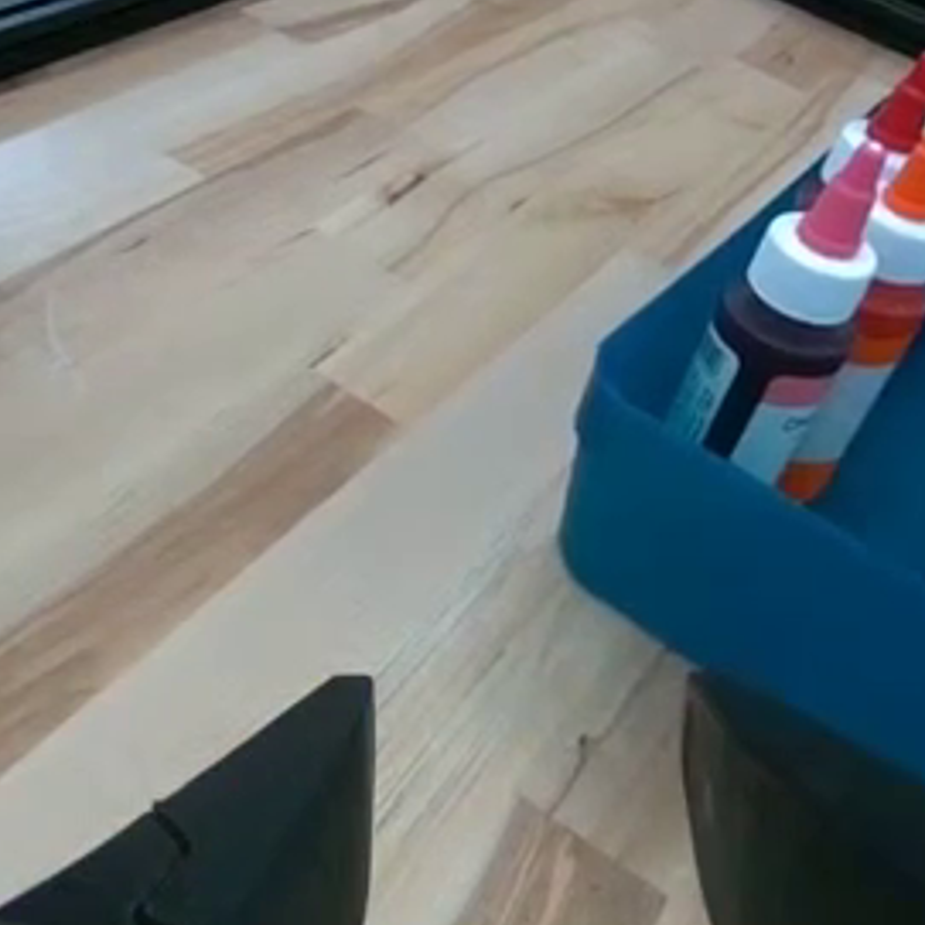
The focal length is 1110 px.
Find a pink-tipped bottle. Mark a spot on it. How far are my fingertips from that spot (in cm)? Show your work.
Where the fingertips would meet: pixel (539, 729), depth: about 11.0 cm
Pink-tipped bottle: pixel (783, 336), depth: about 26.3 cm
Forward = object depth - fingertip depth = 26.3 - 11.0 = 15.3 cm
Right of the fingertips: about 7.2 cm
Down from the fingertips: about -6.7 cm
Straight-line distance = sqrt(forward^2 + right^2 + down^2) = sqrt(15.3^2 + 7.2^2 + (-6.7)^2) = 18.2 cm
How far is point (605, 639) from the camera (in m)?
0.294
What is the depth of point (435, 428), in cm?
33.8
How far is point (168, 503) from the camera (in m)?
0.298
